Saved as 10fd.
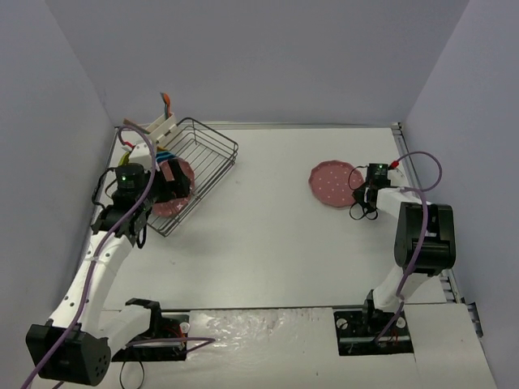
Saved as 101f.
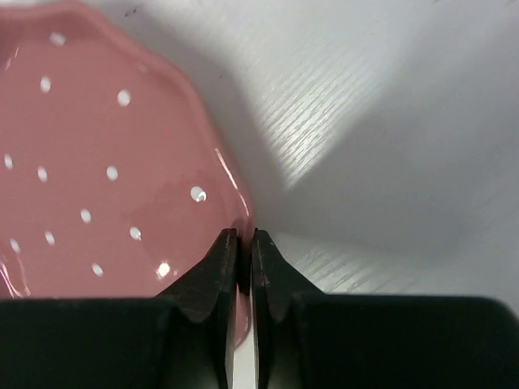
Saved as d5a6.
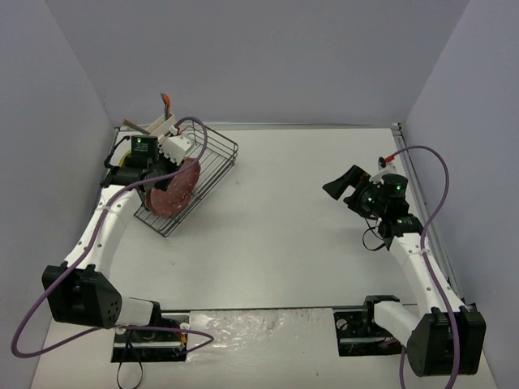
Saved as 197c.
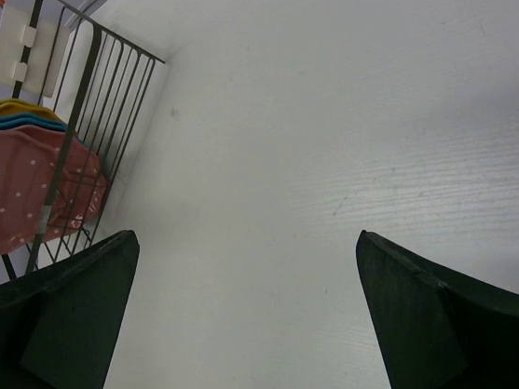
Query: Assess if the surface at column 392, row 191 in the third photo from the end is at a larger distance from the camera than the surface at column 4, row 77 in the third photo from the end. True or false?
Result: False
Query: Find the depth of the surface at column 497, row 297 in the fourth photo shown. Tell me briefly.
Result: Maybe 81mm.
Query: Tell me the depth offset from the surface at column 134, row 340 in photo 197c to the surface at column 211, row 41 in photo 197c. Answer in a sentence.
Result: I'd say -68mm.
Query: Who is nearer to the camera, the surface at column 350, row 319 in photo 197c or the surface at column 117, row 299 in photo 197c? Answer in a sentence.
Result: The surface at column 117, row 299 in photo 197c is closer.
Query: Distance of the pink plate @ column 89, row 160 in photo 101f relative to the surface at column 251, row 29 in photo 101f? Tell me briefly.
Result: Just about 87mm.
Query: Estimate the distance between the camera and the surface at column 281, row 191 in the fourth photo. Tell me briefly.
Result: Somewhere near 364mm.
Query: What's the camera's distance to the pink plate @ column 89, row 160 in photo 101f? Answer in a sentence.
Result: It's about 155mm away.
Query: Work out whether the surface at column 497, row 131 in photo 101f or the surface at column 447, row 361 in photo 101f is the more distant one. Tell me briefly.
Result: The surface at column 497, row 131 in photo 101f, I'd say.
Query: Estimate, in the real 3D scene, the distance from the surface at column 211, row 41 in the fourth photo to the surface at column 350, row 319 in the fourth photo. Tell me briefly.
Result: Best guess: 349mm.
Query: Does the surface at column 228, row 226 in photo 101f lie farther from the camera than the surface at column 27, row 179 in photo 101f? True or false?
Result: False
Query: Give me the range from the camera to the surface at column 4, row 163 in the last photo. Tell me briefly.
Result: 435mm from the camera.
